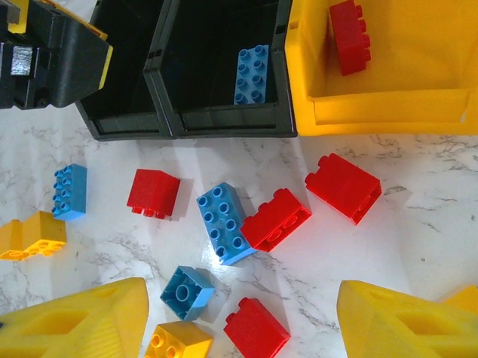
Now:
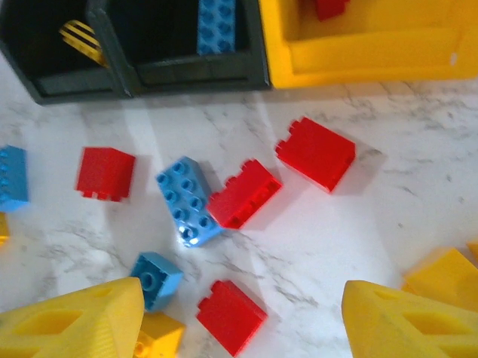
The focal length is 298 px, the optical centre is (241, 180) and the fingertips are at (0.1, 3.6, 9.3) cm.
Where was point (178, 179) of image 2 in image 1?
[217, 202]
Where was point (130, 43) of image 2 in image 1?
[177, 93]
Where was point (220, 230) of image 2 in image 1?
[251, 251]
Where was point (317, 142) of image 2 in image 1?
[344, 176]
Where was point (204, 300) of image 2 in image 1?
[232, 315]
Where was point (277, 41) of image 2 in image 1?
[301, 96]
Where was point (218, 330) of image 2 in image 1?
[243, 345]
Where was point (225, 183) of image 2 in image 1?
[259, 209]
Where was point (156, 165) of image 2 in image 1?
[198, 188]
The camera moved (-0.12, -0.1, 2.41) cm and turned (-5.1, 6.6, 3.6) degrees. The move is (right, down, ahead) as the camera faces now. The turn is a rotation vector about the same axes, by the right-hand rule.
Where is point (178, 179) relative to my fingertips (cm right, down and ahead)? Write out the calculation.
Match in image 1: (217, 202)
Lens distortion: small
With the camera's turn undone = (217, 202) rotated by (5.1, -6.6, -3.6) degrees = (183, 178)
Parallax in x = 183 - 178 = 5 px, too small to triangulate
Depth by eye ≈ 22.7 cm
Right of the camera = (x - centre x) * depth / focal length = (178 - 241) * 22.7 / 298 = -4.8 cm
Down from the camera = (y - centre y) * depth / focal length = (179 - 180) * 22.7 / 298 = -0.1 cm
From the fingertips = (right, down, depth) - fingertips = (-4.8, -0.1, 22.7) - (0.1, 3.6, 9.3) = (-4.9, -3.7, 13.4) cm
Would closing now pinch that exact spot? no
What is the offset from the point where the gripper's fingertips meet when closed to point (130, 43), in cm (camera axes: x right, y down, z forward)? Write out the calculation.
Match in image 1: (177, 93)
Lens distortion: too large to triangulate
Depth by eye ≈ 22.8 cm
Right of the camera = (x - centre x) * depth / focal length = (130 - 241) * 22.8 / 298 = -8.5 cm
Down from the camera = (y - centre y) * depth / focal length = (43 - 180) * 22.8 / 298 = -10.5 cm
From the fingertips = (right, down, depth) - fingertips = (-8.5, -10.5, 22.8) - (0.1, 3.6, 9.3) = (-8.6, -14.1, 13.5) cm
Would closing now pinch that exact spot? no
